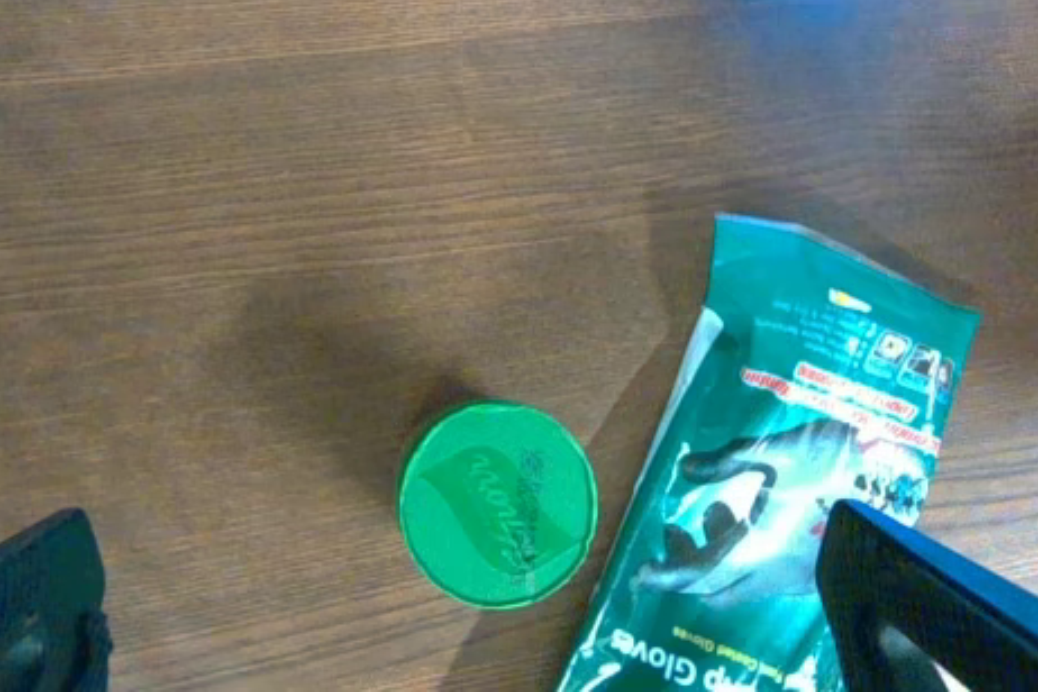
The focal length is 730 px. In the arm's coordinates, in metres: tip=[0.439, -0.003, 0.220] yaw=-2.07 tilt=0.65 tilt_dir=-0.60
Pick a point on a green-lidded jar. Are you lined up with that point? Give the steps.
Green-lidded jar: at (495, 486)
Where the gripper would land if lowered vertically: (423, 476)
Error right in the image ≈ 0.024 m
Error up in the image ≈ -0.003 m
Image right, in the arm's axes = (cos(yaw), sin(yaw)) = (cos(-2.07), sin(-2.07)) = (-0.479, -0.878)
Image up, in the arm's axes = (-sin(yaw), cos(yaw)) = (0.878, -0.479)
Move = error right × image right + error up × image up = 0.024 × (-0.479, -0.878) + (-0.003) × (0.878, -0.479) = (-0.014, -0.020) m
New position = tip + move = (0.439, -0.003) + (-0.014, -0.020) = (0.425, -0.023) m
Length of the move = √((-0.014)² + (-0.020)²) = 0.024 m
Lined up (within 0.02 m)? 0.024 ≥ 0.02, so no
